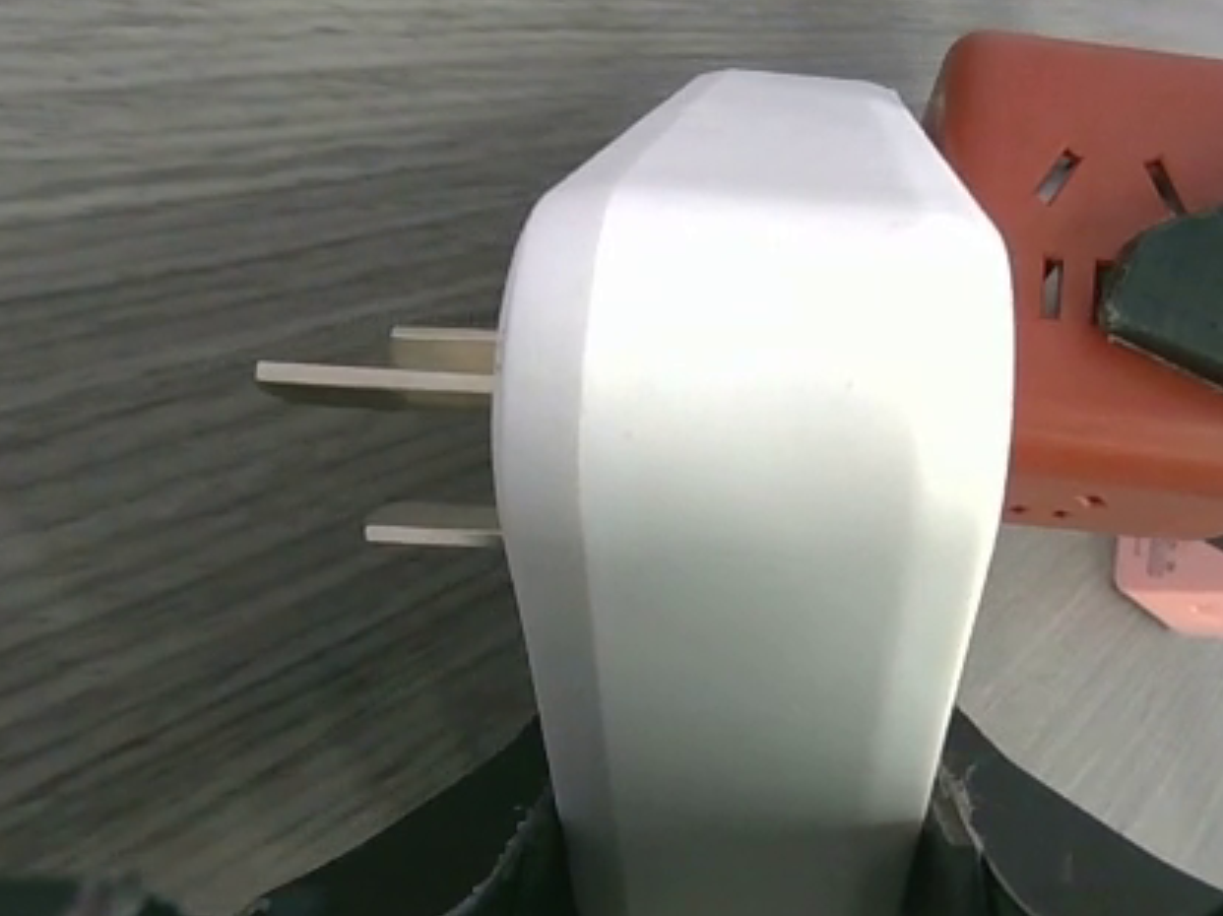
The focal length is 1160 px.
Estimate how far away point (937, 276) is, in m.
0.07
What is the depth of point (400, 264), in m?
0.15
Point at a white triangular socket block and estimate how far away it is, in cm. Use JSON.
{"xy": [757, 338], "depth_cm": 6.9}
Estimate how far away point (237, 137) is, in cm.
13.2
